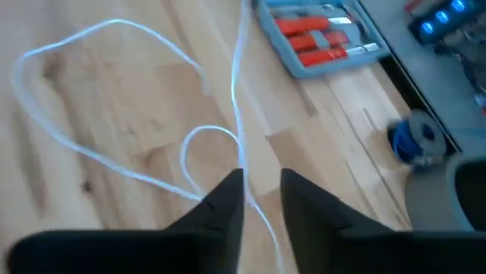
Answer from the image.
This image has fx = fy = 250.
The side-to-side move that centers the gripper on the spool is twenty-one centimetres right.
